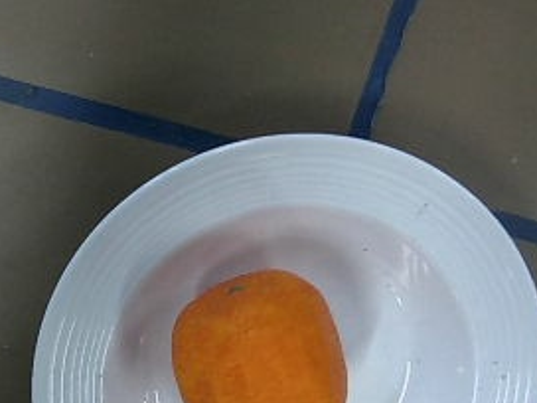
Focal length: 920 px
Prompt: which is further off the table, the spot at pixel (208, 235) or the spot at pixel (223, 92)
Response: The one that's higher is the spot at pixel (208, 235).

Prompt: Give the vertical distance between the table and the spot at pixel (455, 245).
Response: Relative to the table, the height of the spot at pixel (455, 245) is 3.2 cm.

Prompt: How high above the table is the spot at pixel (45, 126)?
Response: The spot at pixel (45, 126) is 0.0 cm above the table.

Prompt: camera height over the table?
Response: The lens's height over the table is 40.5 cm.

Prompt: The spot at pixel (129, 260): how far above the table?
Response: Measured up from the table, the spot at pixel (129, 260) is at 2.9 cm.

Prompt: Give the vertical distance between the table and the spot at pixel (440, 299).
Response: The spot at pixel (440, 299) is 2.8 cm above the table.

